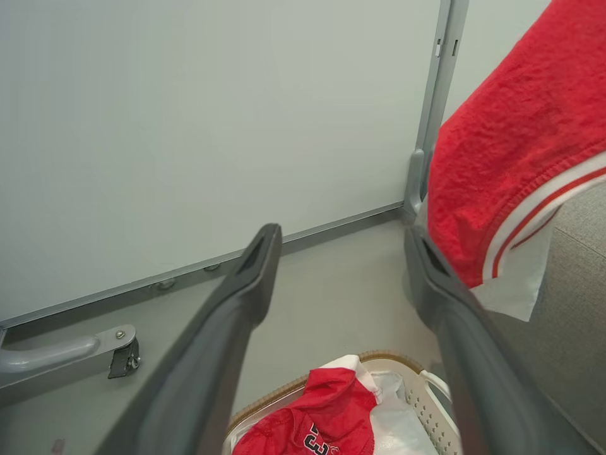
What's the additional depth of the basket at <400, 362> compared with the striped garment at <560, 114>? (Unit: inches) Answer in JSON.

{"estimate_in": 10.8}

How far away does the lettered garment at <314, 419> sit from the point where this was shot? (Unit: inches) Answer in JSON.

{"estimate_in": 14.6}

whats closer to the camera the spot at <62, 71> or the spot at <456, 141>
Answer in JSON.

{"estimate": "spot at <456, 141>"}

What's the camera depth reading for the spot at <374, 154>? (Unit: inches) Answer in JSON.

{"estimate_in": 29.2}

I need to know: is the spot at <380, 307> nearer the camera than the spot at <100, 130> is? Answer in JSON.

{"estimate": false}

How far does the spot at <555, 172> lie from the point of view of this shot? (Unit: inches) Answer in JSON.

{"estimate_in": 5.8}

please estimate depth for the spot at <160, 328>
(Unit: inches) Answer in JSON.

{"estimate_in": 26.1}

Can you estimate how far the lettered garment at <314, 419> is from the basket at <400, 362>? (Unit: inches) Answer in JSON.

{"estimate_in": 5.4}

